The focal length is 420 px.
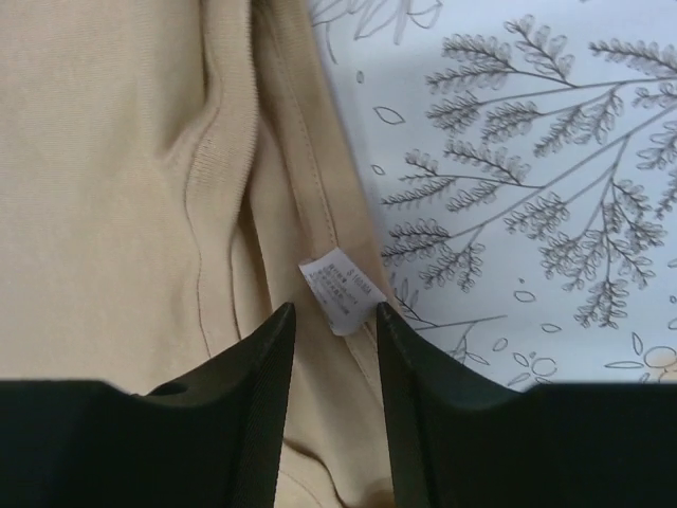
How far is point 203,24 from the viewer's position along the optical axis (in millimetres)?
117

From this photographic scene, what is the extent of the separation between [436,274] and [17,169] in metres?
0.175

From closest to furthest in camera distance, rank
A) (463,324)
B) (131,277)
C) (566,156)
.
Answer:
1. (566,156)
2. (463,324)
3. (131,277)

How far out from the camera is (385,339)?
4.81 inches

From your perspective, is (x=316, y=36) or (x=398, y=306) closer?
(x=316, y=36)

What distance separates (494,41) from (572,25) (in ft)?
0.068

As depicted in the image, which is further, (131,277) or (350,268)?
(131,277)

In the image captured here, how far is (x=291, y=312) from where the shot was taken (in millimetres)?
138

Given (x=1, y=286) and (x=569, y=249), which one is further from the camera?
(x=1, y=286)

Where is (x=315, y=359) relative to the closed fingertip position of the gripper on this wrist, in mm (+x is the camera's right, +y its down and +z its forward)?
(-8, 20, 11)

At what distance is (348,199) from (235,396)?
0.278 feet

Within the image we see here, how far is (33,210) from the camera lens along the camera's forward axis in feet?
0.577

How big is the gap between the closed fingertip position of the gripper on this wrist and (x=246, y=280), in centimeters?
3.4

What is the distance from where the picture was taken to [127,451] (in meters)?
0.041

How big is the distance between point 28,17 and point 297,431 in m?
0.187

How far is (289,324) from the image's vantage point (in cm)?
13.1

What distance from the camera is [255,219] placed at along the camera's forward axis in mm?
143

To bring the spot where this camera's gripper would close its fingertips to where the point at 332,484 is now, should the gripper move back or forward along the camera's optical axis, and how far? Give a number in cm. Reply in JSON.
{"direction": "forward", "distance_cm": 2.9}

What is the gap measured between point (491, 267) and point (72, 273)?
0.176 metres

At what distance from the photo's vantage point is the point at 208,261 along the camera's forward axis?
0.500 ft

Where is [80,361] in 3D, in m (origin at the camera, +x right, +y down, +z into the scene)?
(-0.125, 0.050, 0.200)

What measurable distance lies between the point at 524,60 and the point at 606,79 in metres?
0.024

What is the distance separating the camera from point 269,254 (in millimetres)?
146

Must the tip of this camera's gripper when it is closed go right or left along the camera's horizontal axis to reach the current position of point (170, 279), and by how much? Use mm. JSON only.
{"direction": "left", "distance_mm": 69}

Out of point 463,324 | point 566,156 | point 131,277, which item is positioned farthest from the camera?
point 131,277

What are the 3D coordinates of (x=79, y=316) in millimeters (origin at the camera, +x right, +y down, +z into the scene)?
(-120, 27, 191)

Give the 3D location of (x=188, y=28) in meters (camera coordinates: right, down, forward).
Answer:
(-0.042, -0.064, 0.115)
